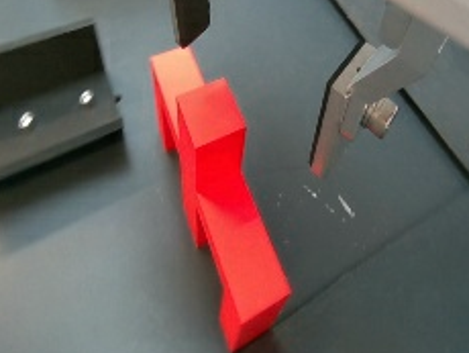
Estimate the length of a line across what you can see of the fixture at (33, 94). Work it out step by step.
Actual span ~ 8.8 cm
Endpoints: (15, 41), (54, 157)
Span in pixels = sqrt((54 - 15)**2 + (157 - 41)**2) = 122 px
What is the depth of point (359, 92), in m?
0.11
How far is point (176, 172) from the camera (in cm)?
27.3
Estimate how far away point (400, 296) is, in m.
0.20
